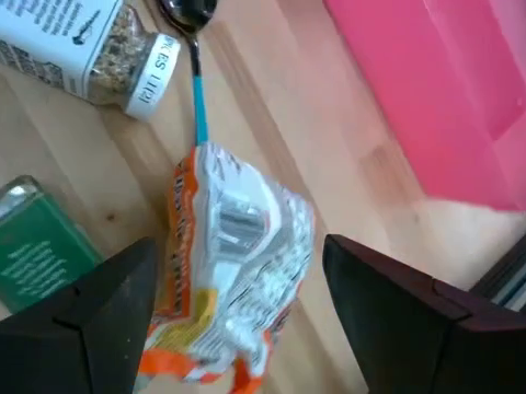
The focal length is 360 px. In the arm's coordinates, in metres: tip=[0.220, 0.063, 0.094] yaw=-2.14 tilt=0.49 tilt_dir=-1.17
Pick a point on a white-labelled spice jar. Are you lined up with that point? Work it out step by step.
White-labelled spice jar: pixel (57, 49)
Going straight down, the gripper lands at: (214, 244)
Gap right in the image ≈ -0.064 m
Gap up in the image ≈ 0.084 m
Image right, in the arm's axes = (cos(yaw), sin(yaw)) = (cos(-2.14), sin(-2.14)) = (-0.539, -0.842)
Image up, in the arm's axes = (-sin(yaw), cos(yaw)) = (0.842, -0.539)
Move = gap right · image right + gap up · image up = -0.064 · (-0.539, -0.842) + 0.084 · (0.842, -0.539) = (0.105, 0.009) m
Goal = tip + move = (0.220, 0.063) + (0.105, 0.009) = (0.325, 0.072) m
Distance to move = √(0.105² + 0.009²) = 0.105 m
Lined up (within 0.02 m)? 0.105 ≥ 0.02, so no
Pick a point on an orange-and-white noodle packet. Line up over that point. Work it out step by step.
Orange-and-white noodle packet: pixel (233, 268)
Going straight down, the gripper lands at: (214, 244)
Gap right in the image ≈ 0.009 m
Gap up in the image ≈ -0.010 m
Image right, in the arm's axes = (cos(yaw), sin(yaw)) = (cos(-2.14), sin(-2.14)) = (-0.539, -0.842)
Image up, in the arm's axes = (-sin(yaw), cos(yaw)) = (0.842, -0.539)
Move = gap right · image right + gap up · image up = 0.009 · (-0.539, -0.842) + (-0.010) · (0.842, -0.539) = (-0.013, -0.002) m
Goal = tip + move = (0.220, 0.063) + (-0.013, -0.002) = (0.207, 0.061) m
Distance to move = √((-0.013)² + (-0.002)²) = 0.013 m
Lined up already (within 0.02 m)? 0.013 < 0.02, so yes
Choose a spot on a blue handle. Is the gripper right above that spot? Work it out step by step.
Blue handle: pixel (201, 112)
Going straight down, the gripper lands at: (214, 244)
Gap right in the image ≈ 0.012 m, ignoring height (the point only appears left of the landing spot because of the viewpoint)
Gap up in the image ≈ 0.074 m
Image right, in the arm's axes = (cos(yaw), sin(yaw)) = (cos(-2.14), sin(-2.14)) = (-0.539, -0.842)
Image up, in the arm's axes = (-sin(yaw), cos(yaw)) = (0.842, -0.539)
Move = gap right · image right + gap up · image up = 0.012 · (-0.539, -0.842) + 0.074 · (0.842, -0.539) = (0.056, -0.050) m
Goal = tip + move = (0.220, 0.063) + (0.056, -0.050) = (0.276, 0.013) m
Distance to move = √(0.056² + (-0.050)²) = 0.075 m
Lined up (within 0.02 m)? 0.075 ≥ 0.02, so no
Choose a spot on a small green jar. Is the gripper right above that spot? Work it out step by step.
Small green jar: pixel (13, 257)
Going straight down, the gripper lands at: (214, 244)
Gap right in the image ≈ -0.079 m
Gap up in the image ≈ -0.007 m
Image right, in the arm's axes = (cos(yaw), sin(yaw)) = (cos(-2.14), sin(-2.14)) = (-0.539, -0.842)
Image up, in the arm's axes = (-sin(yaw), cos(yaw)) = (0.842, -0.539)
Move = gap right · image right + gap up · image up = -0.079 · (-0.539, -0.842) + (-0.007) · (0.842, -0.539) = (0.037, 0.070) m
Goal = tip + move = (0.220, 0.063) + (0.037, 0.070) = (0.257, 0.133) m
Distance to move = √(0.037² + 0.070²) = 0.079 m
Lined up (within 0.02 m)? 0.079 ≥ 0.02, so no
